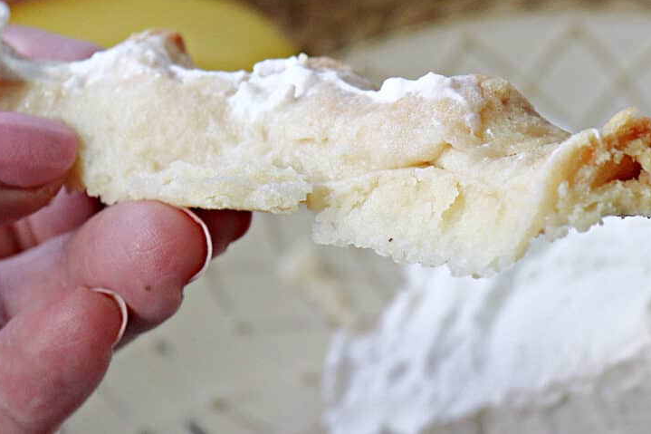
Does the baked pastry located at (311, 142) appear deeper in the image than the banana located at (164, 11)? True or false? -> False.
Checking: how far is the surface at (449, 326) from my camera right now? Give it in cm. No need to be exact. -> 23
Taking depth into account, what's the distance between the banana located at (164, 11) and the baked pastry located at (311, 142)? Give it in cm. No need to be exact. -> 15
